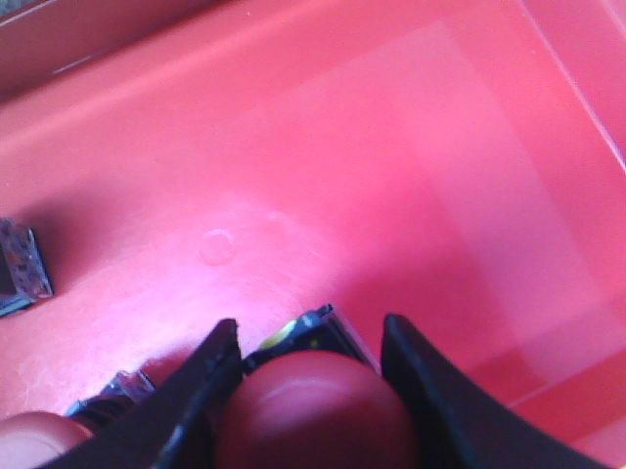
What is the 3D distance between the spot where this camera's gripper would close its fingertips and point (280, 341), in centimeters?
1.4

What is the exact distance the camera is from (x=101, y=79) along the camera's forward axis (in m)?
0.22

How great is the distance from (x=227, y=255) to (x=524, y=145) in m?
0.14

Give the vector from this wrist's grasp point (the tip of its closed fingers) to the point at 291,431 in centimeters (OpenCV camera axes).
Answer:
(-0.6, 0.3, -3.4)

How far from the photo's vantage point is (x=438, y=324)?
0.20 metres

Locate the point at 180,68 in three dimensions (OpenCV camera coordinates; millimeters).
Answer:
(-59, -71, 223)

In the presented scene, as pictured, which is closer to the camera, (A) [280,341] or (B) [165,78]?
(A) [280,341]

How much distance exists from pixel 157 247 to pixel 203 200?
28 millimetres

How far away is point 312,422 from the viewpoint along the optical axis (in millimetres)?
82

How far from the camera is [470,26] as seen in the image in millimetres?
220

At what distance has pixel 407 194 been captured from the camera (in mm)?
207

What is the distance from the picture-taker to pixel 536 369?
19.0cm

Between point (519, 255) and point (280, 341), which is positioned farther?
point (519, 255)

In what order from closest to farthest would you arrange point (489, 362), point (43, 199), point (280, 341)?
point (280, 341) → point (489, 362) → point (43, 199)

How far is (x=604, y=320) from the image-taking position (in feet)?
0.63

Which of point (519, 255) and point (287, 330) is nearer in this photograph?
point (287, 330)

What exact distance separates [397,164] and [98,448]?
169 mm

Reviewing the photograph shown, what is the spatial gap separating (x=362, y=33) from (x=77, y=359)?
18.8cm

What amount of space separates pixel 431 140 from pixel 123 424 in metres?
0.17

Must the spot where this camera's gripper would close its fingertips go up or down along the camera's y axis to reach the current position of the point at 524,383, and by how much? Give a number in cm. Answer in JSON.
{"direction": "down", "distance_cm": 3.1}

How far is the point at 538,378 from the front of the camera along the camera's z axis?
190mm

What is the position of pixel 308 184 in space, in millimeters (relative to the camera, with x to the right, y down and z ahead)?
(0, -17, 210)

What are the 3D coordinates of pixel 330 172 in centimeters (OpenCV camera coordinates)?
(0.9, -2.2, 21.1)

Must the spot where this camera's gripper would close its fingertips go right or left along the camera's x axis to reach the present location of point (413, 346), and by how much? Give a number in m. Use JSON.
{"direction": "right", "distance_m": 0.018}

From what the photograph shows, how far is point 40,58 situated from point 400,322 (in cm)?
19.3

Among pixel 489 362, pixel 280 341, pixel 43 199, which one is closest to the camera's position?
pixel 280 341

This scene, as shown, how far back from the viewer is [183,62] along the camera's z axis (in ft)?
0.73
